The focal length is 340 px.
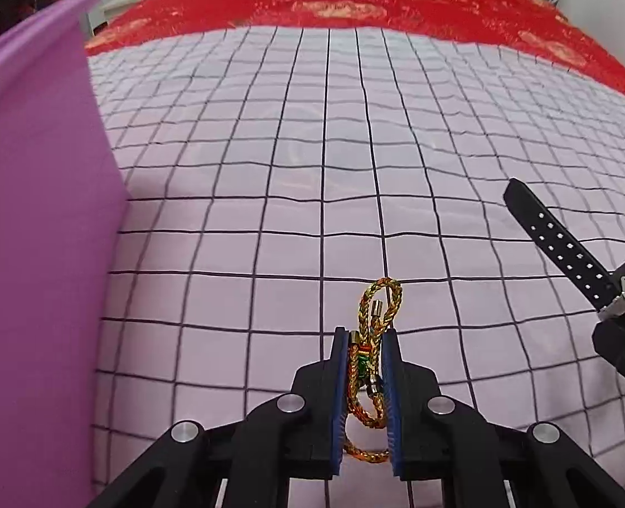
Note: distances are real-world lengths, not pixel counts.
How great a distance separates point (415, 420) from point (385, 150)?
0.941 feet

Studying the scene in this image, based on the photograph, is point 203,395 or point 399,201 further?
point 399,201

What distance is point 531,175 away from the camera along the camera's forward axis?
1.008 feet

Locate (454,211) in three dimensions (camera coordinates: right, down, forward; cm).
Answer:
(12.1, -3.7, 27.4)

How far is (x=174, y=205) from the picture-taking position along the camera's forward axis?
27.8 cm

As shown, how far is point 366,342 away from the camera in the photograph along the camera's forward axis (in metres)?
0.120

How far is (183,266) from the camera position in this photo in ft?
0.803

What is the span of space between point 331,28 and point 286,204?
17.82 inches

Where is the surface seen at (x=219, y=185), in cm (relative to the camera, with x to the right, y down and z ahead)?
(-8.3, -5.9, 29.0)

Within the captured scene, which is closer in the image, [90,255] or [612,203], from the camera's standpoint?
[90,255]

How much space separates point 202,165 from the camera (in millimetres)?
305

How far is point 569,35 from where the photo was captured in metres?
0.751

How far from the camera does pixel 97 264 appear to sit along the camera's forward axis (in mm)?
219

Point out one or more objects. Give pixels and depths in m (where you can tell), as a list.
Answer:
- purple bin wall (3,213)
- checked bed sheet (310,191): 0.286 m
- red blanket (420,8): 0.675 m
- gold braided bracelet (377,308)

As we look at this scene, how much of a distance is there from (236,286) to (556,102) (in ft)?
1.822

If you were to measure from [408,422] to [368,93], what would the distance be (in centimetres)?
39.4

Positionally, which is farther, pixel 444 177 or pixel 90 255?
pixel 444 177

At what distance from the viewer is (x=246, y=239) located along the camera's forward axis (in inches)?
10.18
